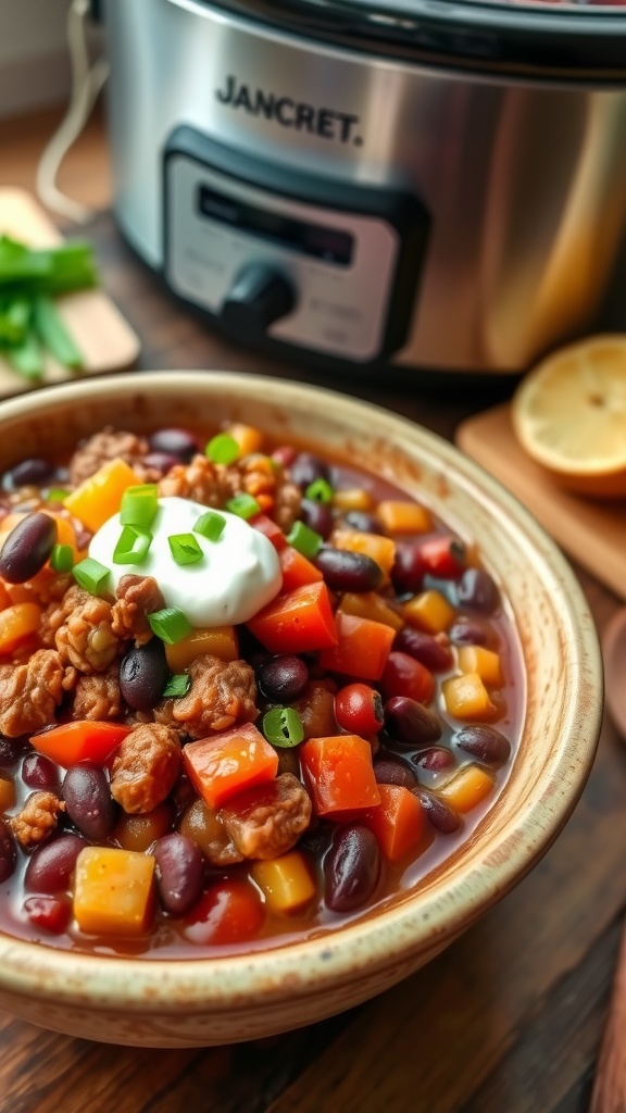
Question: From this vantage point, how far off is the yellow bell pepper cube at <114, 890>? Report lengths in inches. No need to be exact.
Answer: 12 inches from the camera.

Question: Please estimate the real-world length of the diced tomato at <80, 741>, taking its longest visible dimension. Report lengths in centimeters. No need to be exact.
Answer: Maybe 2 centimeters.

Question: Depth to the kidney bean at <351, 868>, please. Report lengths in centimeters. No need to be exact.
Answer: 32 centimeters.

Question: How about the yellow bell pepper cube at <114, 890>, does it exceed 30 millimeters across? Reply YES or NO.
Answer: NO

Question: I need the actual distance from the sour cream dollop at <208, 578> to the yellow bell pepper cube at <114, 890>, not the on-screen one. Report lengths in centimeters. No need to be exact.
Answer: Roughly 7 centimeters.

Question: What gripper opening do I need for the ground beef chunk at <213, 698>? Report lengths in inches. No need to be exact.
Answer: Best guess: 1 inch.

